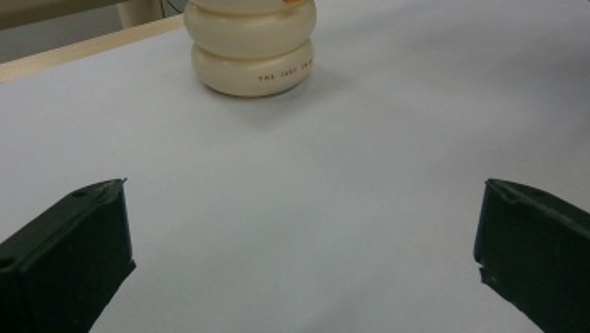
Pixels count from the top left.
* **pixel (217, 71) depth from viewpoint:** 0.28m
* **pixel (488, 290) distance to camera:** 0.18m
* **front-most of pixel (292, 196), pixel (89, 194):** Pixel (89, 194)
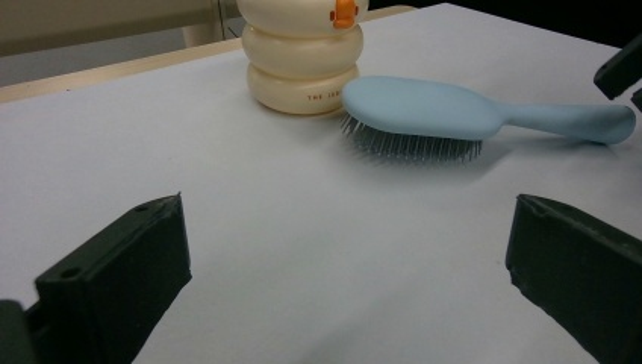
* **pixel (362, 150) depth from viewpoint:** 0.26m
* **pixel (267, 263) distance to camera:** 0.18m
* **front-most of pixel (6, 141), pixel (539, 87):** Pixel (6, 141)
